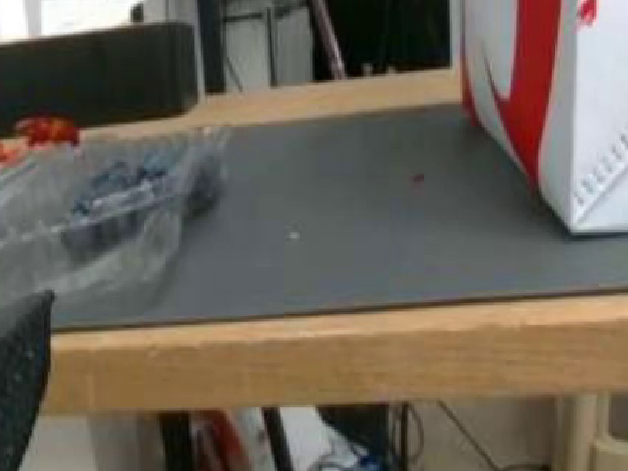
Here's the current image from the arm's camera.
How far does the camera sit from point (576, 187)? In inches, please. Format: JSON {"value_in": 12.1}
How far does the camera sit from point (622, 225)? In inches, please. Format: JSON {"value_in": 12.2}
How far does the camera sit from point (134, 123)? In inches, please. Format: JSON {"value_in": 31.6}
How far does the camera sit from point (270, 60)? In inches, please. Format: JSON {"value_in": 82.1}
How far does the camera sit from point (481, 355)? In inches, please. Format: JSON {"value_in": 10.2}
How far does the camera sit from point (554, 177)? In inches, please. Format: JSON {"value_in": 12.8}
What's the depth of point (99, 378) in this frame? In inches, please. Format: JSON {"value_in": 11.0}
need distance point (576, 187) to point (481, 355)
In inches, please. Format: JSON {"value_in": 3.4}
